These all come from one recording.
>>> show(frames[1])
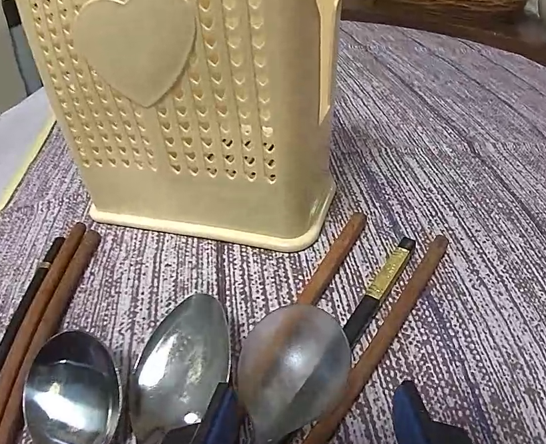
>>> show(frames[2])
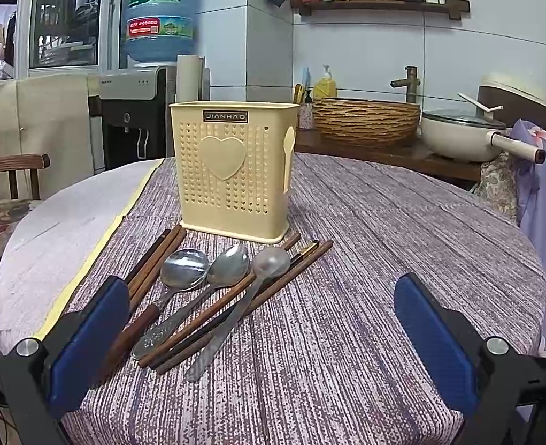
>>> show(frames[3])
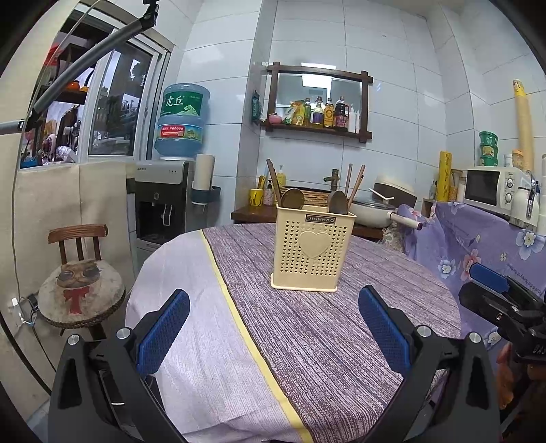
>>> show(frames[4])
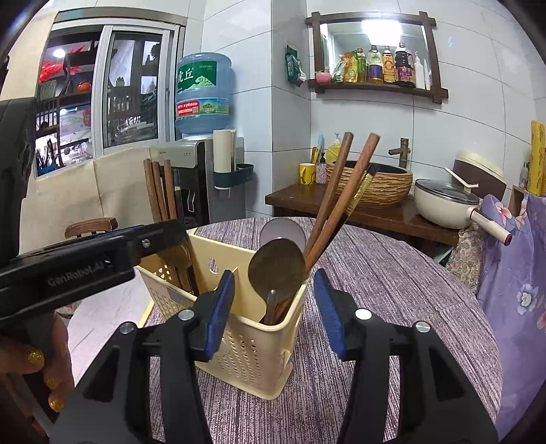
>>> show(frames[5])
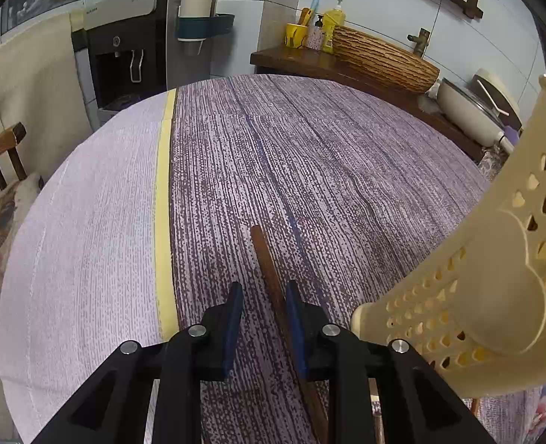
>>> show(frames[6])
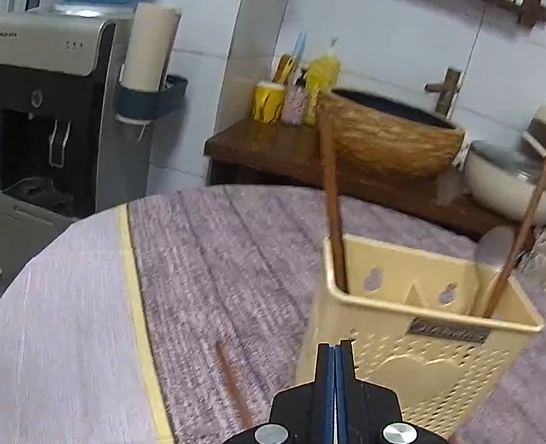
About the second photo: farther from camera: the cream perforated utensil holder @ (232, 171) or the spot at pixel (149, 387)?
the cream perforated utensil holder @ (232, 171)
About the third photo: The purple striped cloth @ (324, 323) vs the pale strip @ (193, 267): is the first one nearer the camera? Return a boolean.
true
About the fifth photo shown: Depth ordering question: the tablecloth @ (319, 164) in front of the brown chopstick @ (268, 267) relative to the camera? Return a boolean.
false
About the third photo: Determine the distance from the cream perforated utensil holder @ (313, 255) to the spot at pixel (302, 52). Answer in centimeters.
~160.1 cm
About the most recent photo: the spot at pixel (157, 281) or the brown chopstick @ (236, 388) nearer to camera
the brown chopstick @ (236, 388)
